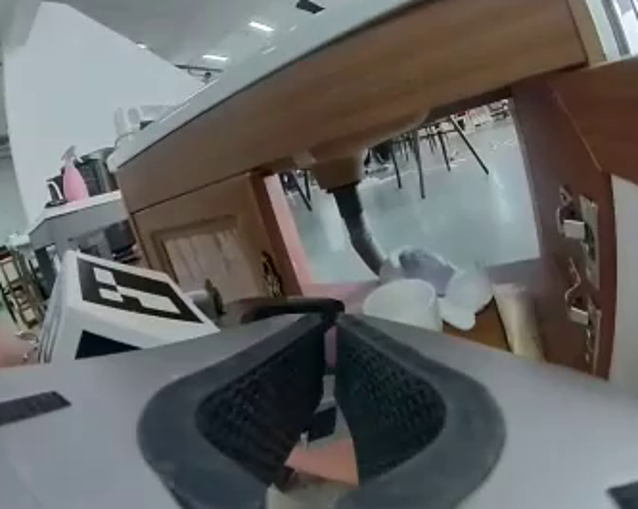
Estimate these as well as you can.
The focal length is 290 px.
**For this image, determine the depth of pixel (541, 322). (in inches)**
It's roughly 11.1 in from the lens.

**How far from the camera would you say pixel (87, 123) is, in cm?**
Roughly 286.5 cm.

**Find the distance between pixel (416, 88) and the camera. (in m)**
Pixel (416, 88) sits about 0.163 m away.

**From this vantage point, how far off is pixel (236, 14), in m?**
I'd estimate 6.093 m.

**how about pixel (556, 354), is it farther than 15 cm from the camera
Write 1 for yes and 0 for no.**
1

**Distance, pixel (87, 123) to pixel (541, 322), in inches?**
I get 173.3 in.

